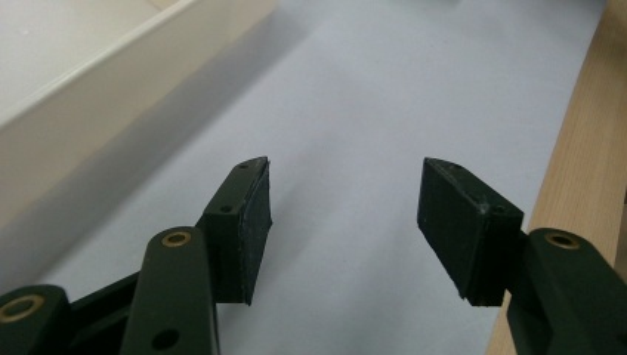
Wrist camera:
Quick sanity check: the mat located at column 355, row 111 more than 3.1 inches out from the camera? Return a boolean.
true

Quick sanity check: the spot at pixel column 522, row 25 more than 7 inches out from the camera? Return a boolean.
true

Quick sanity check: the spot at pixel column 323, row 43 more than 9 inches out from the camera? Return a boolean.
false

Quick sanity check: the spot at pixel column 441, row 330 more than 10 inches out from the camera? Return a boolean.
false

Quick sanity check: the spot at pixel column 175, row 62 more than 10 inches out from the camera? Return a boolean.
false

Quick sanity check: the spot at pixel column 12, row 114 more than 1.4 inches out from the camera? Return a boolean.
true

